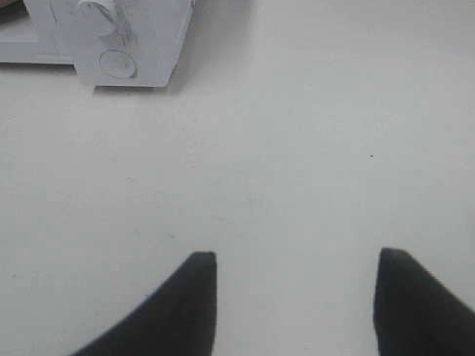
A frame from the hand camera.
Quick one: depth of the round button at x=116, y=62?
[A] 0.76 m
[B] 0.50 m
B
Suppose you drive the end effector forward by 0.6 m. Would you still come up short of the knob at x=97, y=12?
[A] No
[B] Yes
A
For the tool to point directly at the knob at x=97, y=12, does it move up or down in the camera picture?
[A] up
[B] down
A
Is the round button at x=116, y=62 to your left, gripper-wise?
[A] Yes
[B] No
A
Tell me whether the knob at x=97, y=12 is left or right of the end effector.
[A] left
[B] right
A
